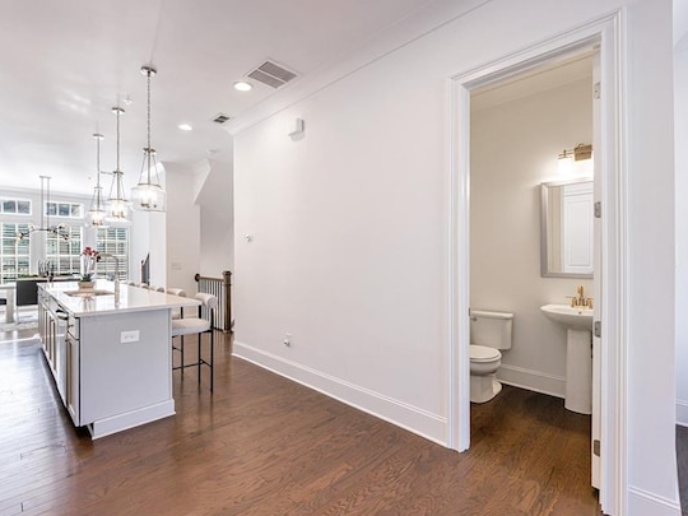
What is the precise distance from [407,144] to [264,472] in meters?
2.42

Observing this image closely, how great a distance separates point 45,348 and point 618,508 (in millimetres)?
5652

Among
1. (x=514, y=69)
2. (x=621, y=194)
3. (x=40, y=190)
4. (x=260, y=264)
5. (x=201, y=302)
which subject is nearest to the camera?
(x=621, y=194)

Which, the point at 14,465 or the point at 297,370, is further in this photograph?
the point at 297,370

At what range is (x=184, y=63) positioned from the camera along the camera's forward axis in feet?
9.78

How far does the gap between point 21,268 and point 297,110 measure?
8976mm

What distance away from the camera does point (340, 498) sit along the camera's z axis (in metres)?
1.88

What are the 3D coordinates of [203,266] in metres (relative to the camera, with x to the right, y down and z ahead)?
(-3.22, 0.20, 7.76)

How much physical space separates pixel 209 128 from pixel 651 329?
475cm

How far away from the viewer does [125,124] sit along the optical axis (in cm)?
426

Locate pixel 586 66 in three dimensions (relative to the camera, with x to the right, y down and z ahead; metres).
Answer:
(1.99, -1.58, 3.08)

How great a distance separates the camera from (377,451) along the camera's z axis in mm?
2359

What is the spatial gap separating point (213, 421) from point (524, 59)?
3.28m

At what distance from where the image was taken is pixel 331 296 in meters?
3.27

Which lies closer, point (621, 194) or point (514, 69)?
point (621, 194)

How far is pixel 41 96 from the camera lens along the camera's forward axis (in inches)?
135

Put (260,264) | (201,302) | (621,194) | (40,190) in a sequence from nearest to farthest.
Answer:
(621,194), (201,302), (260,264), (40,190)

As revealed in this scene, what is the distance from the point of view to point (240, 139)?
14.5 ft

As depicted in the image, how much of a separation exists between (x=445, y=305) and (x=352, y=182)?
4.32 feet

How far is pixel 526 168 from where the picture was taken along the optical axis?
11.8ft

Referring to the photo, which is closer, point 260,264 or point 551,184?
point 551,184

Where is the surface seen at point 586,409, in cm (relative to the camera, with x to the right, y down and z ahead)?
(197, 124, 303)

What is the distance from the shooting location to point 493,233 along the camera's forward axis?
382 centimetres
